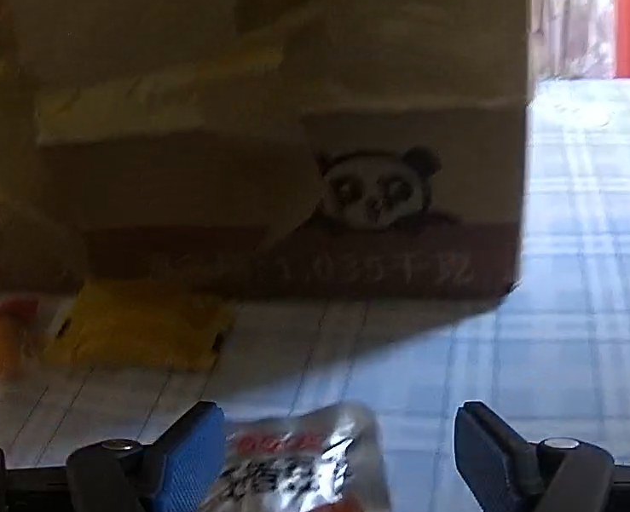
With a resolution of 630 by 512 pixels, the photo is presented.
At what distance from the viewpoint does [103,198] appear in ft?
0.79

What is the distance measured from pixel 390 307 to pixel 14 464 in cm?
16.0

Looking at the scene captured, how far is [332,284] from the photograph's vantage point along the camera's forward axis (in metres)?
0.25

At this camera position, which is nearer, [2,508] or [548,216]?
[2,508]

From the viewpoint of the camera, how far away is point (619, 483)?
0.265ft

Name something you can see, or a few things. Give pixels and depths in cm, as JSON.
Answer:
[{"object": "yellow packet", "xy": [137, 327], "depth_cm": 25.0}, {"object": "small orange snack", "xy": [5, 348], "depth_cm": 24.9}, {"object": "brown cardboard box", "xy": [188, 33], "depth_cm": 19.5}]

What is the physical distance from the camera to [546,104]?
38.6cm

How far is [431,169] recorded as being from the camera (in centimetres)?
21.4

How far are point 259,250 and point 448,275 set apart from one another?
74 millimetres

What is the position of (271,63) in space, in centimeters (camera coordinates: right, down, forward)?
(-1.4, -6.1, 19.7)

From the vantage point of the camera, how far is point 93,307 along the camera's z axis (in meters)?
0.26

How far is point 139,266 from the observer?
0.863 ft

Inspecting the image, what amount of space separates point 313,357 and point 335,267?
0.117 feet

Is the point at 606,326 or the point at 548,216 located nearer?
the point at 606,326

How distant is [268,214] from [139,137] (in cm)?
5.5

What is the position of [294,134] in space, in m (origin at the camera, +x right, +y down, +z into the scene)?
(-0.007, -0.041, 0.211)

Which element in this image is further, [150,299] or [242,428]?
[150,299]

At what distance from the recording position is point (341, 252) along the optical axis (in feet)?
0.79
